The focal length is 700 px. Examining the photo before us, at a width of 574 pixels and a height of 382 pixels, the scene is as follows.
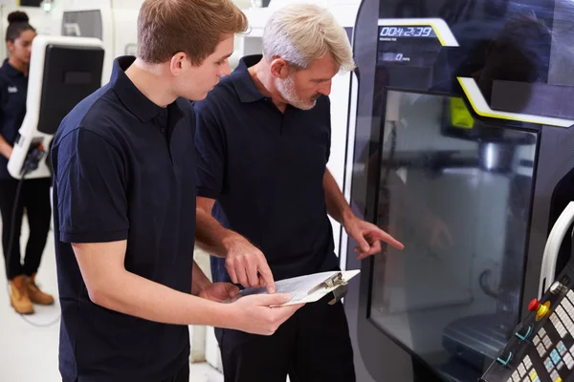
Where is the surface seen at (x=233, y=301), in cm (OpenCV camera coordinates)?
(-12, 24, 153)

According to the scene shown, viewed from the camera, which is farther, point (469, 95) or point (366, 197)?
point (366, 197)

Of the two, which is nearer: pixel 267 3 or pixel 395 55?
pixel 395 55

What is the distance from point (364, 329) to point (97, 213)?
1206 millimetres

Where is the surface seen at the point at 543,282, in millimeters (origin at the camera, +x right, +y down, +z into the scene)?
(552, 196, 1502)

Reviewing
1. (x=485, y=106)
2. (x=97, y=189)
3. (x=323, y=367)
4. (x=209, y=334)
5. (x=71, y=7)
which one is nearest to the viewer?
(x=97, y=189)

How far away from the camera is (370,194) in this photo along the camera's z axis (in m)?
2.16

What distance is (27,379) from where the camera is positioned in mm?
3264

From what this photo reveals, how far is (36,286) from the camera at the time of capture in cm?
432

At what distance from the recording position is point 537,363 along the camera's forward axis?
1248 mm

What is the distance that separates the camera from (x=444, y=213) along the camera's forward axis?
1.95 m

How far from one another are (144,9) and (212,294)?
691 mm

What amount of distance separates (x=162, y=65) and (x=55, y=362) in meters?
2.53

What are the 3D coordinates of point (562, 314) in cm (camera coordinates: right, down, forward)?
(50, 23, 127)

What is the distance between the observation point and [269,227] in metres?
1.89

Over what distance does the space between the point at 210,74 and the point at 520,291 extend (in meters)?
0.88

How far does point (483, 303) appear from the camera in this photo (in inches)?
72.3

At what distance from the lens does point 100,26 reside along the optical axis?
477 centimetres

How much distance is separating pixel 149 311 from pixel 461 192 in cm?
94

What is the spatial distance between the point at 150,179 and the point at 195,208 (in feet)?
0.65

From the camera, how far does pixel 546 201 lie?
1.55 m

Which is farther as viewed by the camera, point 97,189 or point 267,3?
point 267,3

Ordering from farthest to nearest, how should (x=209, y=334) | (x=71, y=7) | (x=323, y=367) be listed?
(x=71, y=7)
(x=209, y=334)
(x=323, y=367)
